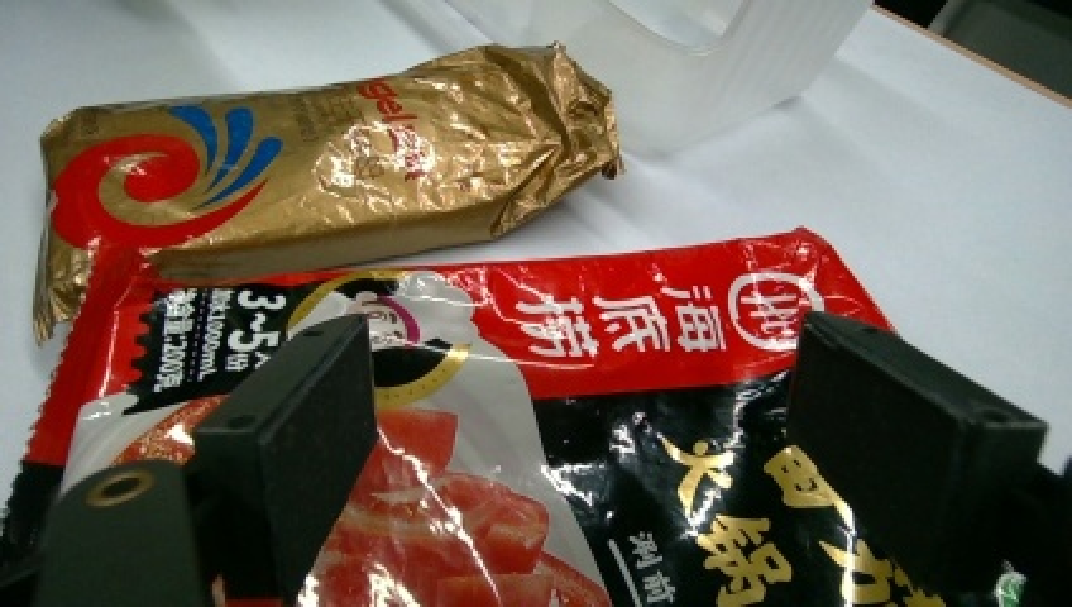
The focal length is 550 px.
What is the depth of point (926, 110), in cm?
29.7
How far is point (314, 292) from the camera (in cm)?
12.7
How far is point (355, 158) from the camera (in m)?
0.168
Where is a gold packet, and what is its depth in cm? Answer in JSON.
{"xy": [259, 183], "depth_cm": 15.5}
